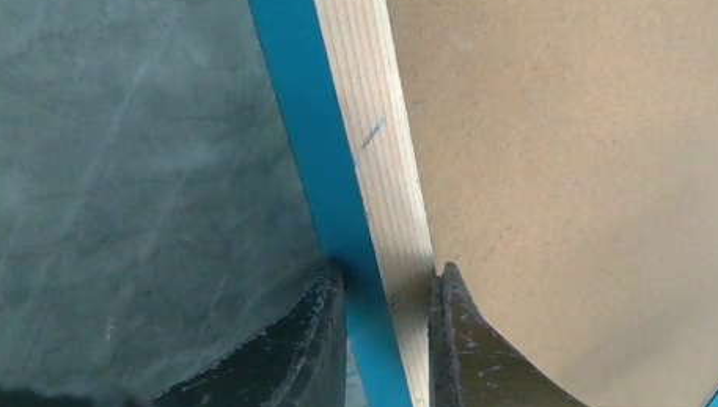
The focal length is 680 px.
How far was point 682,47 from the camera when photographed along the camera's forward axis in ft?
0.68

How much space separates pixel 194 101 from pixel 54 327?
4.4cm

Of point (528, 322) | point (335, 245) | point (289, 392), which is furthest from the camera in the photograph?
point (528, 322)

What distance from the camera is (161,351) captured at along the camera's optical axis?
0.435ft

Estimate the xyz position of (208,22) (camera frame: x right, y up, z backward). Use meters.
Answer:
(-0.025, 0.030, -0.117)

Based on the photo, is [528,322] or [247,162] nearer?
[247,162]

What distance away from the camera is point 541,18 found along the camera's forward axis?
0.16m

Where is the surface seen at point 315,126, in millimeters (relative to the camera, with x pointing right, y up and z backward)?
(-8, 14, -128)

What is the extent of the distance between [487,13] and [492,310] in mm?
82

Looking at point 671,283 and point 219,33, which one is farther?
point 671,283

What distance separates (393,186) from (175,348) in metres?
0.05

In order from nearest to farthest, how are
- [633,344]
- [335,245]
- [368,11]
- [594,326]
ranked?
[368,11] → [335,245] → [594,326] → [633,344]

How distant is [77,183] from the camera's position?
4.42 inches

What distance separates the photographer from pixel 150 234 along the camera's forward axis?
0.403 feet

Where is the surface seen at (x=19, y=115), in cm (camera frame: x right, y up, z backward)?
(-4.9, 1.3, -10.3)

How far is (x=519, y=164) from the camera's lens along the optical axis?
0.17 m

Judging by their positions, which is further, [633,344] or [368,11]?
[633,344]

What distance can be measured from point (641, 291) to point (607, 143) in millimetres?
82

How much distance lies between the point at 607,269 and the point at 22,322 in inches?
6.97

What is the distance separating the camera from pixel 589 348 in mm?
235

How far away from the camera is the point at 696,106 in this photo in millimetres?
229

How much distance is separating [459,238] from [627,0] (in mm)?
82

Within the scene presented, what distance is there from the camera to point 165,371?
13.5cm
